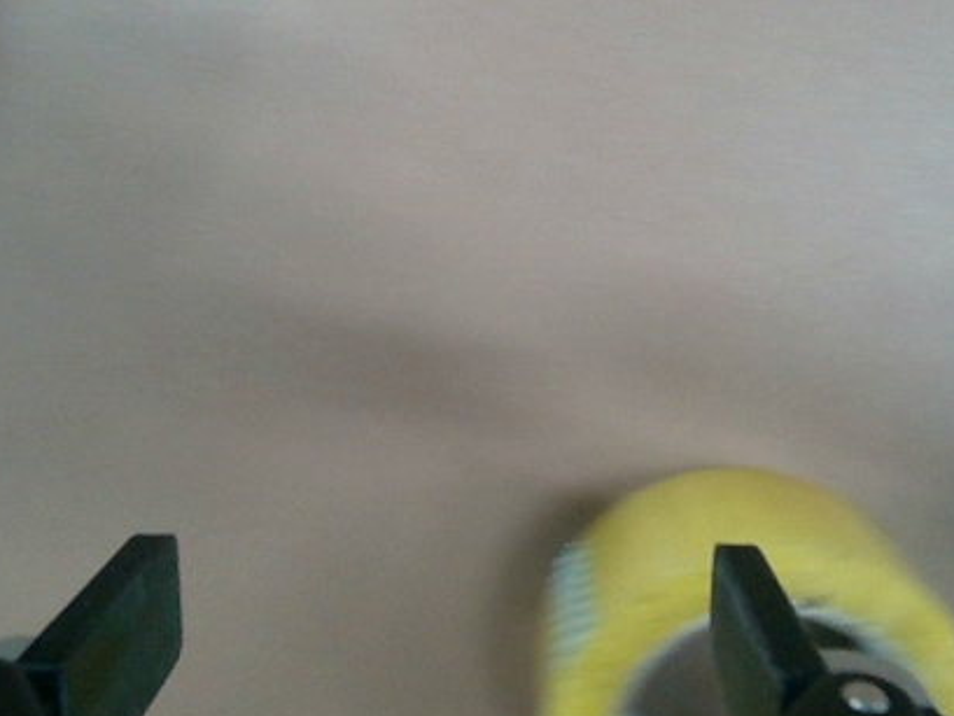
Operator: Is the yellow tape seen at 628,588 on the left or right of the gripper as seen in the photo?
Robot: right
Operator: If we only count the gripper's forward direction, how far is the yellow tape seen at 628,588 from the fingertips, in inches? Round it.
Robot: 2
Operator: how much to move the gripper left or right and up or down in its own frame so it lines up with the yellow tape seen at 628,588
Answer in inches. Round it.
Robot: 2 to the right, 1 down
